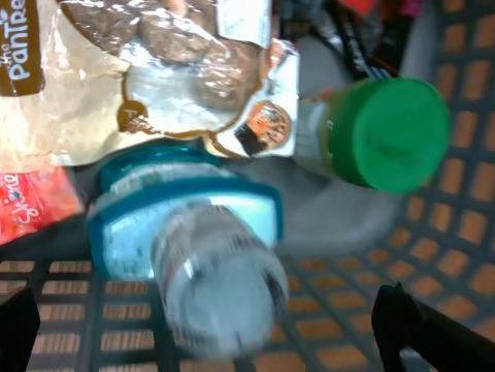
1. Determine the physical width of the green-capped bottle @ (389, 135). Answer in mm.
about 61 millimetres
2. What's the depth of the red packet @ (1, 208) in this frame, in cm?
about 19.7 centimetres
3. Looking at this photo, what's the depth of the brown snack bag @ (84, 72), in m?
about 0.188 metres
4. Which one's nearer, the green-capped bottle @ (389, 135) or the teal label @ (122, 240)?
the teal label
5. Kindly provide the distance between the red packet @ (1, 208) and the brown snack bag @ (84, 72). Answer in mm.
about 93 millimetres
